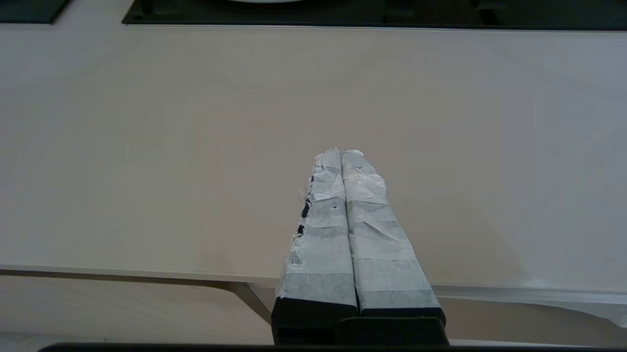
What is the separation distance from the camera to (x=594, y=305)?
0.649 feet

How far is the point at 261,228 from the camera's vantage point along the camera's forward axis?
9.04 inches

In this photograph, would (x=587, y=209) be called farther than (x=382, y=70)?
No

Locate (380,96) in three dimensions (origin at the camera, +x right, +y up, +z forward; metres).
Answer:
(0.064, 0.081, 0.305)

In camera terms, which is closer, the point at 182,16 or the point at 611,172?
the point at 611,172

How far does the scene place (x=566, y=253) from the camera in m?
0.215

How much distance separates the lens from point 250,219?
0.234 metres

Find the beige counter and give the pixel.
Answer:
(147, 146)

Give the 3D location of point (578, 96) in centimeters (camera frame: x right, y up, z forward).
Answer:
(25.1, 8.0, 29.9)

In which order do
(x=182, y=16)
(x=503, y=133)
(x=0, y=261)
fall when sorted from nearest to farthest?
(x=0, y=261), (x=503, y=133), (x=182, y=16)

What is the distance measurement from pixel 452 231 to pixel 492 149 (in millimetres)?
90

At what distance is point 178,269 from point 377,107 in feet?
0.704

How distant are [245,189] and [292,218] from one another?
4.6cm

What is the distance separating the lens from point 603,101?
0.965ft

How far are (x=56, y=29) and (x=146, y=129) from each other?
0.732 feet

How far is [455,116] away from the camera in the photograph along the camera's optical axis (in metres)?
0.289

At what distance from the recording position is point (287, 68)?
329 mm

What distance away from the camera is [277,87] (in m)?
0.314
